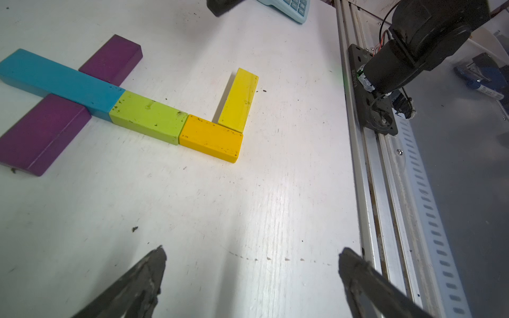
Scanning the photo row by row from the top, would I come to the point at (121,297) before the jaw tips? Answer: No.
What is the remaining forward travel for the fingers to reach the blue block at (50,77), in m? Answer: The blue block at (50,77): 0.104m.
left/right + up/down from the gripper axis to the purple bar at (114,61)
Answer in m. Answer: Shift 0.140m to the left and 0.087m up.
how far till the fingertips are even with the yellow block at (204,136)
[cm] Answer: The yellow block at (204,136): 10.3cm.
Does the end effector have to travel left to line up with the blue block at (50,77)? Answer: yes
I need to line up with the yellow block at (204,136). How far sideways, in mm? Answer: Around 47mm to the left.
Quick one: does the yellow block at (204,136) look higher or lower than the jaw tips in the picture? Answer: The yellow block at (204,136) is higher in the picture.
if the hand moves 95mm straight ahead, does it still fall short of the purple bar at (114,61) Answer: yes
